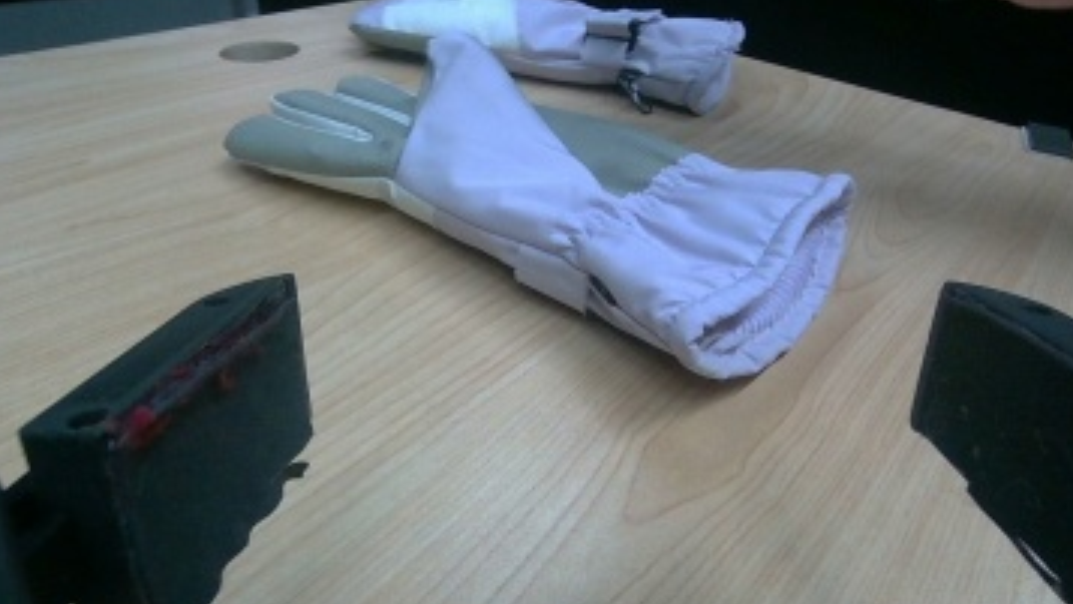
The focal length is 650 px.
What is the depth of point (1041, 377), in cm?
7.1
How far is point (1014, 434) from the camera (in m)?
0.075
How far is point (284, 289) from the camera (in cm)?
8.6
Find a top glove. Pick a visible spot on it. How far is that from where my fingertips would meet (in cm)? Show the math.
Where the fingertips would meet: at (605, 326), depth ≈ 11.4 cm
Top glove: at (560, 40), depth ≈ 38.2 cm
Forward = object depth - fingertip depth = 38.2 - 11.4 = 26.8 cm
Right of the fingertips ≈ -0.4 cm
Down from the fingertips ≈ -15.0 cm
Distance = √(forward² + right² + down²) = √(26.8² + (-0.4)² + (-15.0)²) = 30.7 cm
